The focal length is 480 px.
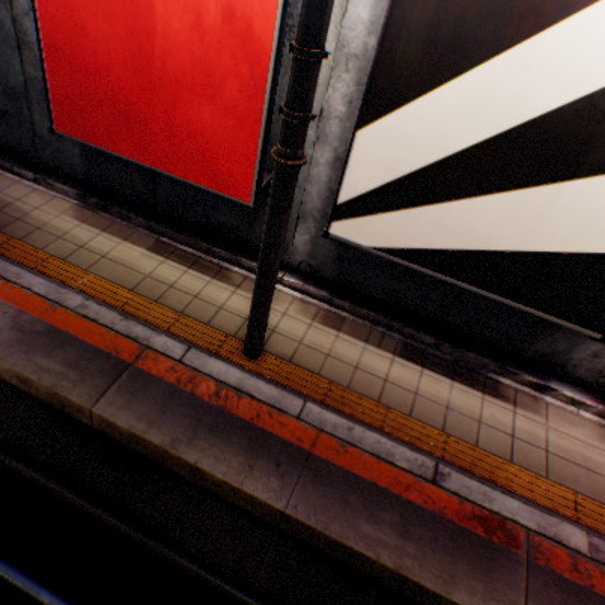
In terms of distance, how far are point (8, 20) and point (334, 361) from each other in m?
5.67

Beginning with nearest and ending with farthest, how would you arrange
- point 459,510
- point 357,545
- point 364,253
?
1. point 357,545
2. point 459,510
3. point 364,253

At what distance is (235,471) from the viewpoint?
14.1 feet

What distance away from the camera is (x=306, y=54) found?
315 centimetres

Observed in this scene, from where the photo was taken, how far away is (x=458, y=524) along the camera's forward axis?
14.4 feet

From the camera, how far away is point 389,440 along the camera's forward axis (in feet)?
16.0

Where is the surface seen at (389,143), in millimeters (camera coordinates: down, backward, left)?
(-1358, -4119, -725)

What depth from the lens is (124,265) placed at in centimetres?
593

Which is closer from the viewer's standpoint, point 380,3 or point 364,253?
point 380,3

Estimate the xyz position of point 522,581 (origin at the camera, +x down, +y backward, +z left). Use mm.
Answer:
(2279, -4161, -1787)

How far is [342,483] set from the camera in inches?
175

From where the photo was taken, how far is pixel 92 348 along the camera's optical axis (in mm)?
4942

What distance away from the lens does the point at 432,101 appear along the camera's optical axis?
12.5 ft

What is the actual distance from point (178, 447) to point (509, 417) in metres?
3.51

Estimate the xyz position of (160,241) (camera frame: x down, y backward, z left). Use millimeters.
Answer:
(-835, -6418, 1952)

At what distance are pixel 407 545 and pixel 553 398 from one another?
106 inches

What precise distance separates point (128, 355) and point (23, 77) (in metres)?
4.05

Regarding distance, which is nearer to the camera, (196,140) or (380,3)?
(380,3)

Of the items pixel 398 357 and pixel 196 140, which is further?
pixel 398 357

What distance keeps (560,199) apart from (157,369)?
3.97m

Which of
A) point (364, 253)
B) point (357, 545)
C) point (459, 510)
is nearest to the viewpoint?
point (357, 545)

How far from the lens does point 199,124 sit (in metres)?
4.65

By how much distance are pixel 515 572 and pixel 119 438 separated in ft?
12.0
